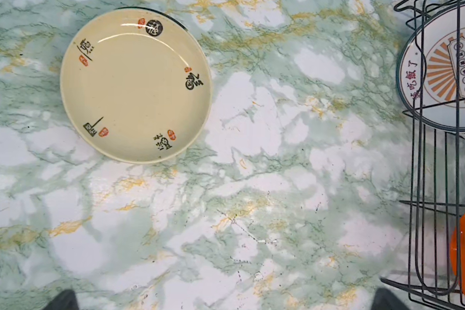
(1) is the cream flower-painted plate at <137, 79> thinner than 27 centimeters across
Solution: Yes.
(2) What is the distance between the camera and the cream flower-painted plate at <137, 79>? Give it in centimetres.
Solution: 35.6
